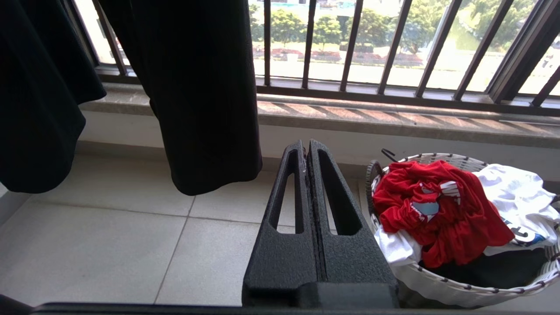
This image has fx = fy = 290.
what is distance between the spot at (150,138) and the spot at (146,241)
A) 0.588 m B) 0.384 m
B
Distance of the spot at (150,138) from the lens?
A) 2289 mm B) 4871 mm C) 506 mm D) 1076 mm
D
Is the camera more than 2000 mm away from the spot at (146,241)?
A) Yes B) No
B
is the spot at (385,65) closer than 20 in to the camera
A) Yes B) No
B
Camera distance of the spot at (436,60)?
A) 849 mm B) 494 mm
A
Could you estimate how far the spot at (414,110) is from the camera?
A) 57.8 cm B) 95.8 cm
B
